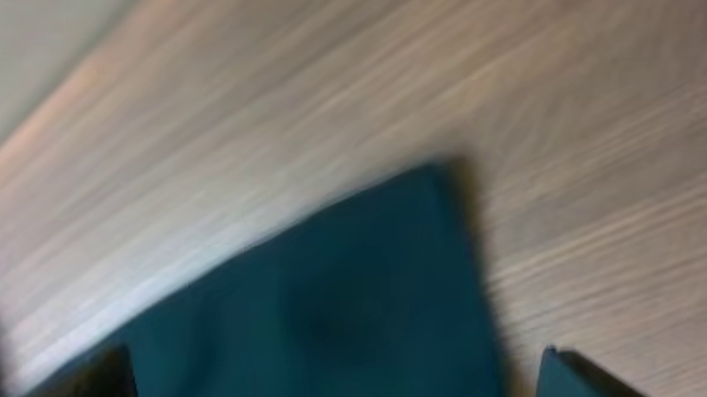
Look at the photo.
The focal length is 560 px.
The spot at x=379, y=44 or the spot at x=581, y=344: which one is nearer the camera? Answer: The spot at x=581, y=344.
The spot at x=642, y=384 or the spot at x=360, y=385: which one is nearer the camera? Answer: The spot at x=642, y=384.
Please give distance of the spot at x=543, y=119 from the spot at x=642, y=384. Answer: Approximately 9.4 cm.
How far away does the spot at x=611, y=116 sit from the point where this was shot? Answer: Approximately 19.4 cm.
